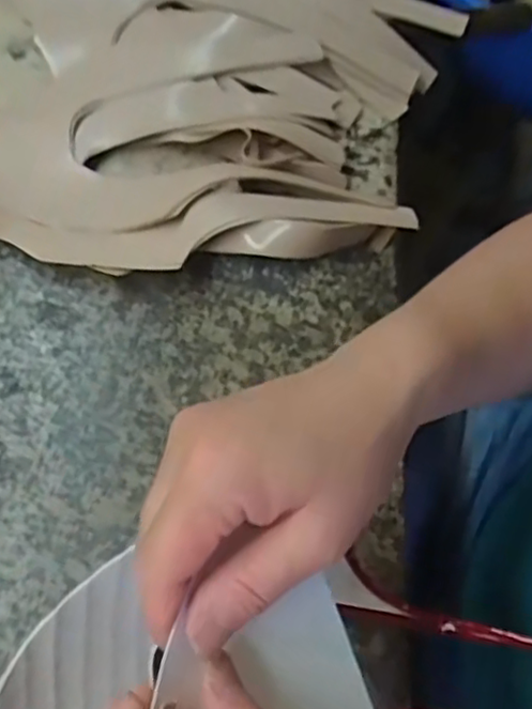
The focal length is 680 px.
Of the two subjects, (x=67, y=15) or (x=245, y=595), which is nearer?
(x=245, y=595)

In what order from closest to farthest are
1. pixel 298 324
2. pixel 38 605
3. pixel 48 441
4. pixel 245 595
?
1. pixel 245 595
2. pixel 38 605
3. pixel 48 441
4. pixel 298 324

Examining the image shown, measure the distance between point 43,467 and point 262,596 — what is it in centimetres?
19.7

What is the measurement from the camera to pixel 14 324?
42.2cm

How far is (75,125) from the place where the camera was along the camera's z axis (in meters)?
0.51

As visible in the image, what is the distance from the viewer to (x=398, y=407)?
0.26 meters

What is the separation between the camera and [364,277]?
448 mm

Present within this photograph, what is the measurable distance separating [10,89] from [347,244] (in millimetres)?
310

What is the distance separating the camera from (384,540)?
37.7 centimetres

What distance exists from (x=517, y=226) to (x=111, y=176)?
27.6 cm

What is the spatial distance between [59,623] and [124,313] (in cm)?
19.5

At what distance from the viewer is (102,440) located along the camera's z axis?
392 mm

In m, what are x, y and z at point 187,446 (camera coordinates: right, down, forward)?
(-0.027, 0.032, 0.233)

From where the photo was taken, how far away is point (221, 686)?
232 mm

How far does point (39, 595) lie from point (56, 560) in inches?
0.76

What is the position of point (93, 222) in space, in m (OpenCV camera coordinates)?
(-0.114, -0.087, 0.444)

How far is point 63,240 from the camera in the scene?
43.5 centimetres

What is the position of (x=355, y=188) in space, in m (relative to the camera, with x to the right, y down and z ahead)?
(0.063, -0.119, 0.499)

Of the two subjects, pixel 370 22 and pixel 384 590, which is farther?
pixel 370 22

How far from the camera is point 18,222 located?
1.463 ft

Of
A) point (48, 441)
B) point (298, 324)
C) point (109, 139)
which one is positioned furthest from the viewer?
point (109, 139)

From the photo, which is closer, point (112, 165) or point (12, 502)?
point (12, 502)

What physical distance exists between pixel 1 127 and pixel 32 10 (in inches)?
5.52
